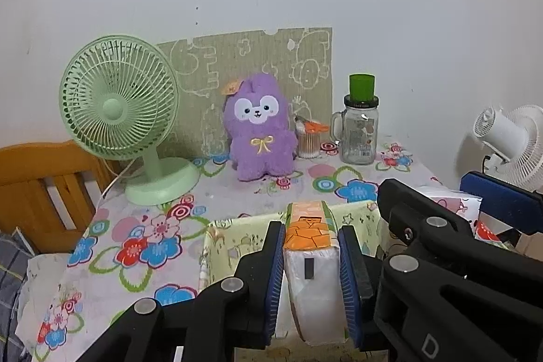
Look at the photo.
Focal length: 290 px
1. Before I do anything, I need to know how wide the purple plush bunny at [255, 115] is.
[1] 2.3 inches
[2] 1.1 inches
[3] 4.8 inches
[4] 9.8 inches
[3] 4.8 inches
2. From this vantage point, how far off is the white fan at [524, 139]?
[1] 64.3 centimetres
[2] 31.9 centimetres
[1] 64.3 centimetres
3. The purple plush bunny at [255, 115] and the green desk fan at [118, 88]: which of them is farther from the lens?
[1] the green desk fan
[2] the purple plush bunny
[2] the purple plush bunny
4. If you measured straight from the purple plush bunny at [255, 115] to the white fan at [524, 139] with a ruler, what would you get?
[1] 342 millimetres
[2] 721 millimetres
[2] 721 millimetres
